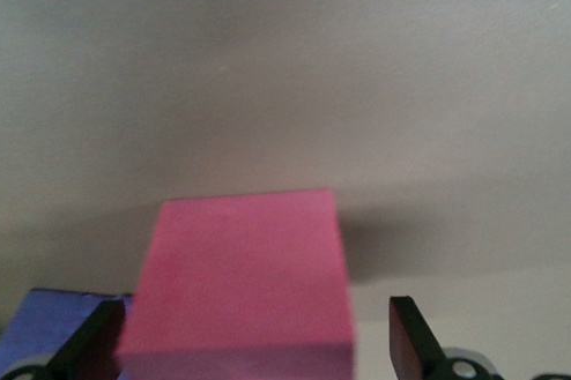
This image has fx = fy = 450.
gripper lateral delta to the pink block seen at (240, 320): left by 2mm
